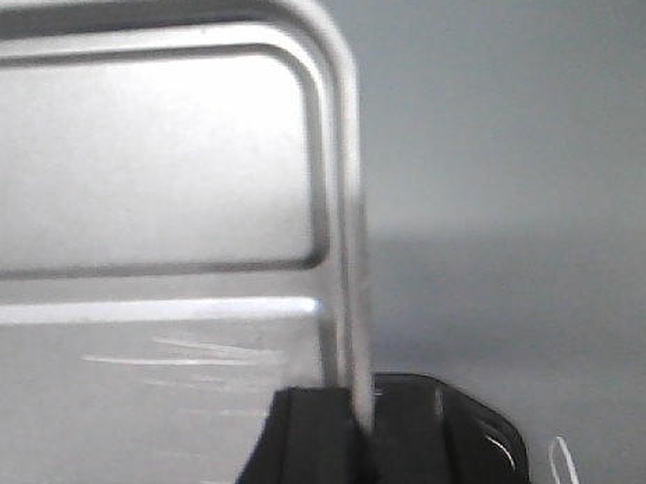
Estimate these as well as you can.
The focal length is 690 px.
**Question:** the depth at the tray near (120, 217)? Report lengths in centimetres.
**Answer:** 15.0 cm

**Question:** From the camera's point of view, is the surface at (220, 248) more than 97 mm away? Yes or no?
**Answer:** yes

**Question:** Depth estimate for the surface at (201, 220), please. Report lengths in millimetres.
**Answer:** 140 mm

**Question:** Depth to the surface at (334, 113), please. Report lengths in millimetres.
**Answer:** 115 mm

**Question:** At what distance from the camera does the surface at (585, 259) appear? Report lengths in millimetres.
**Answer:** 919 mm

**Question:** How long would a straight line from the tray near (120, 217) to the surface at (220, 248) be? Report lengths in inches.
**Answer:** 1.0 in

